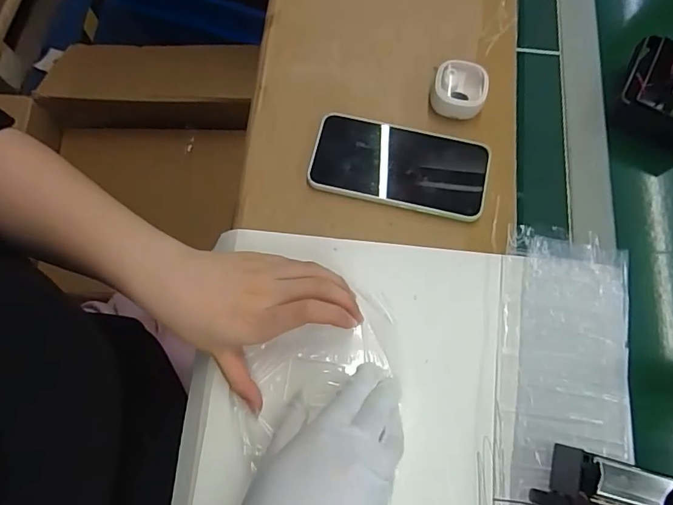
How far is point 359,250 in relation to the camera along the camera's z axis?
39.5 cm

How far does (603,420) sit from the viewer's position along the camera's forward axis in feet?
1.153

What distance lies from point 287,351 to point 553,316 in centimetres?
22.2

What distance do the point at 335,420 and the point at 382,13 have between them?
15.70 inches

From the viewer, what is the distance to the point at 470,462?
13.86 inches

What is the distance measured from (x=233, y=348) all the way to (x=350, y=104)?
0.247m

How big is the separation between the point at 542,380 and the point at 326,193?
237mm

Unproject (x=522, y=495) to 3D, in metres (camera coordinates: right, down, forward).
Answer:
(0.139, 0.182, 0.336)

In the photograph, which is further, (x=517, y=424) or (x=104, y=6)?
(x=104, y=6)

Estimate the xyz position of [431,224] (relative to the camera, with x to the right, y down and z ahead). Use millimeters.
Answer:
(84, -25, 399)

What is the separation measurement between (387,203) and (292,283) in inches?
4.66

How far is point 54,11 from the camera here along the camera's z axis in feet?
5.056

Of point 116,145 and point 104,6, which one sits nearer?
point 116,145

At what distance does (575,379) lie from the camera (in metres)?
0.359

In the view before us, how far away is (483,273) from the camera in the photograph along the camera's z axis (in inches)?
15.10

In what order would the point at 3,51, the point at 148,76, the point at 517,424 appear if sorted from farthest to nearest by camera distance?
the point at 3,51, the point at 148,76, the point at 517,424

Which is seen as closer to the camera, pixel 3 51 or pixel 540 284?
pixel 540 284

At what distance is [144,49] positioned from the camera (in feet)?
3.217

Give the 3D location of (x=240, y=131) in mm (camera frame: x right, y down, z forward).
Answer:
(-204, -256, 958)

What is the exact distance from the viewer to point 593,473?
0.316 meters

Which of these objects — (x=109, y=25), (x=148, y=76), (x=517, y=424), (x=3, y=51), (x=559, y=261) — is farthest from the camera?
(x=109, y=25)

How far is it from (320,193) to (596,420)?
29.1 centimetres

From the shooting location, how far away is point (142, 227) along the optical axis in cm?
35.4
